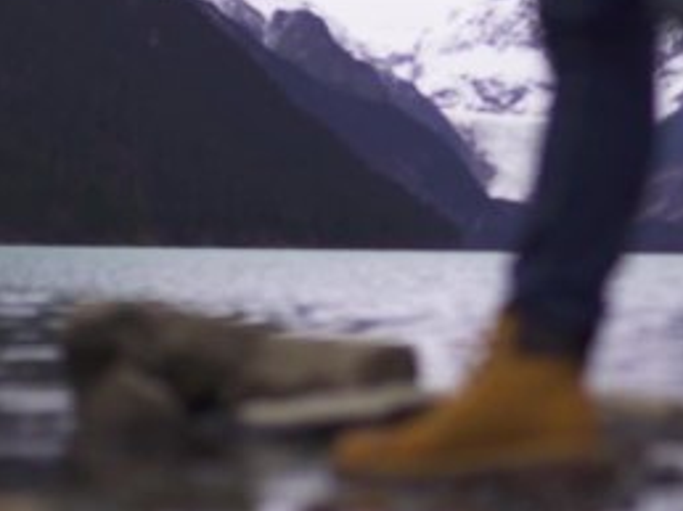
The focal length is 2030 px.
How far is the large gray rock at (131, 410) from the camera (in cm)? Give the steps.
Opposite edges: (76, 409), (187, 410)
Actual span ≈ 35.1 cm
Span in pixels = sqrt((187 - 76)^2 + (410 - 409)^2) = 111 px
Depth = focal length * actual span / span in pixels = 2030 * 35.1 / 111 = 641.9 cm
